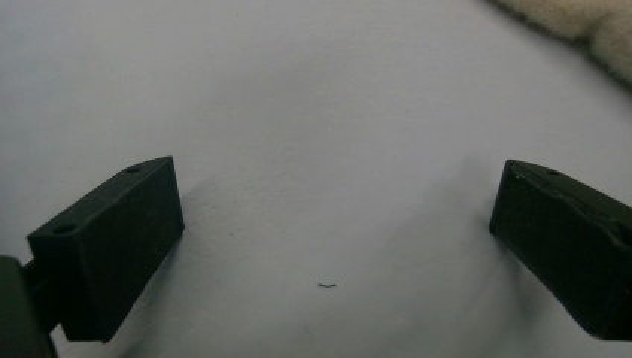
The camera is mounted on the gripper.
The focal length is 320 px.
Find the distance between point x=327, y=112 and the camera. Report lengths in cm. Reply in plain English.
Point x=327, y=112 sits about 11.4 centimeters away.
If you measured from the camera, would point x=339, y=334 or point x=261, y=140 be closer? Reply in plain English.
Going with point x=339, y=334.
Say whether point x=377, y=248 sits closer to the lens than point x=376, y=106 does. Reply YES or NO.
YES
